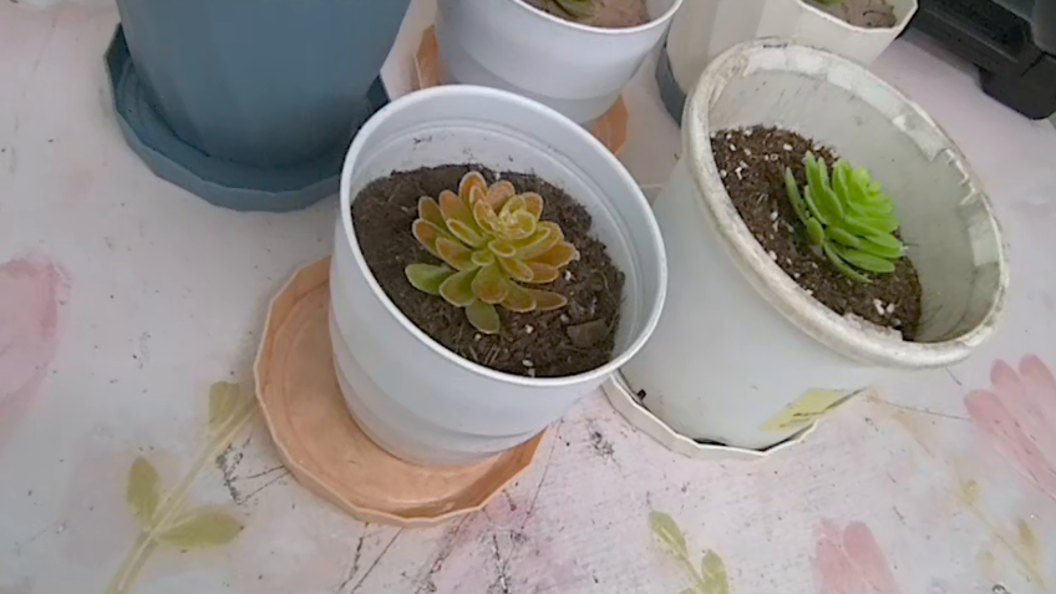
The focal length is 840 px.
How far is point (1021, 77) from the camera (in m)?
0.74
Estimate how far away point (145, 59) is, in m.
0.37
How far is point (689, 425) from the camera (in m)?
0.43
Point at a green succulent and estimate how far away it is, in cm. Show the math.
Pixel: (848, 221)
Edge pixels: (803, 167), (891, 269)
Apparent size = √((891 − 803)² + (269 − 167)²) = 135 px
Real size ≈ 6.2 cm
Distance from the camera = focal length × real size ÷ apparent size = 840 × 6.2 ÷ 135 = 38.6 cm
